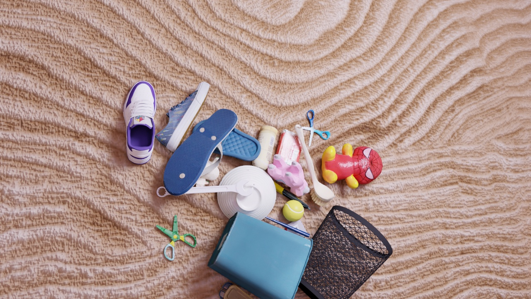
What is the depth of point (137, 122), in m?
1.007
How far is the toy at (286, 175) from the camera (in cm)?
117.2
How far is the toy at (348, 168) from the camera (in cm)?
126.1
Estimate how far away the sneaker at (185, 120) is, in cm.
111.6
